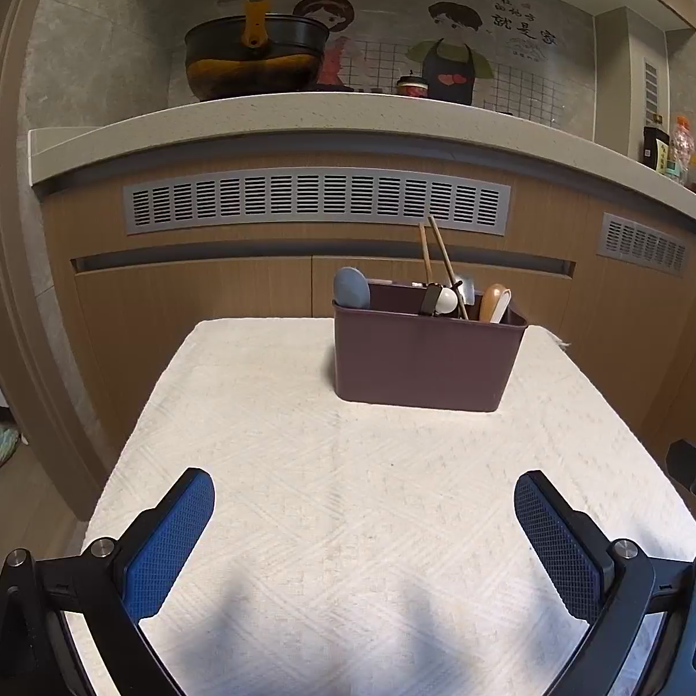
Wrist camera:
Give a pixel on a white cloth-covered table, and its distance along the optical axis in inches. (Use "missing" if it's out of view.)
column 302, row 495, 10.5 inches
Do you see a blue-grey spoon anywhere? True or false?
true
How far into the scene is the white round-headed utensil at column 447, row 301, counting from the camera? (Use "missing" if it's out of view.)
11.8 inches
